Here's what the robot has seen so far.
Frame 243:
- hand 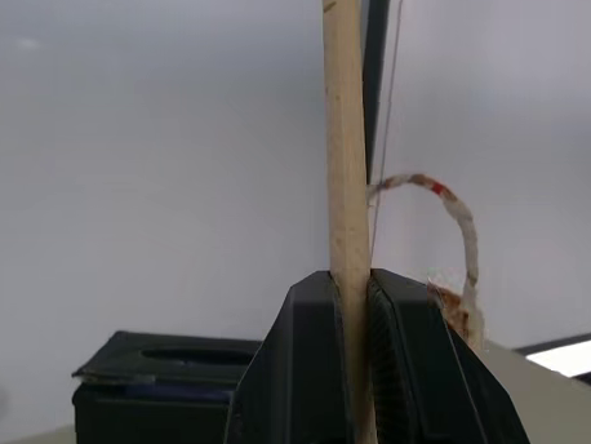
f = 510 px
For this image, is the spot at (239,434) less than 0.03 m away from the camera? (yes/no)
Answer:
No.
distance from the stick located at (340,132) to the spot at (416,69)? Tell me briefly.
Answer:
roughly 0.665 m
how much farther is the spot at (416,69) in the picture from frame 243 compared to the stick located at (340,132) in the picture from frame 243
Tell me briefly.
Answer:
by 0.617 m
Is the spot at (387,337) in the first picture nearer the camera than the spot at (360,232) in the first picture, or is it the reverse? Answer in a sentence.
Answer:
The spot at (387,337) in the first picture is closest.
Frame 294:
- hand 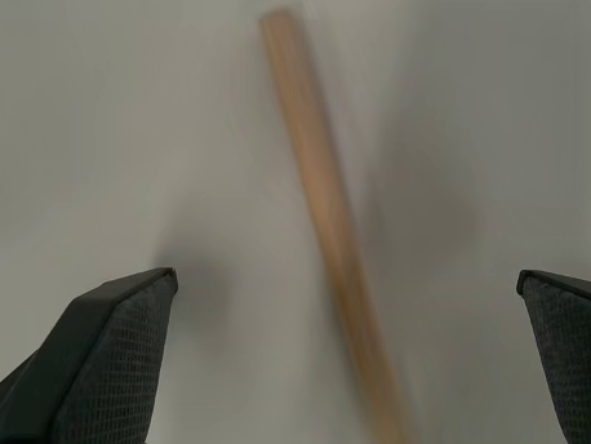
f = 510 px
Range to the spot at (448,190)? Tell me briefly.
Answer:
Somewhere near 0.114 m.
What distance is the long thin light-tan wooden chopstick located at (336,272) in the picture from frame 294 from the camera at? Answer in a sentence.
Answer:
That's 0.114 m.
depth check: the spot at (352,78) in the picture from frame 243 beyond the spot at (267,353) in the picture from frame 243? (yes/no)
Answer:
Yes.
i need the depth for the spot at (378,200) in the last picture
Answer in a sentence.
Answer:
It's about 0.112 m away.
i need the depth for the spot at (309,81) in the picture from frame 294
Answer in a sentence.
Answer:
Its depth is about 0.112 m.
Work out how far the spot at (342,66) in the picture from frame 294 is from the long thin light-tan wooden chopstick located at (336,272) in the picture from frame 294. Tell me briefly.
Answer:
0.045 m
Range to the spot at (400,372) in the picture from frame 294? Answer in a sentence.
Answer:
That's 0.115 m.
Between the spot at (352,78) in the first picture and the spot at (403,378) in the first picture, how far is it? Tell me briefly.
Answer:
Best guess: 0.058 m.
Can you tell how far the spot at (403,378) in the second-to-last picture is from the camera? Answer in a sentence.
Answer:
It's 0.064 m away.
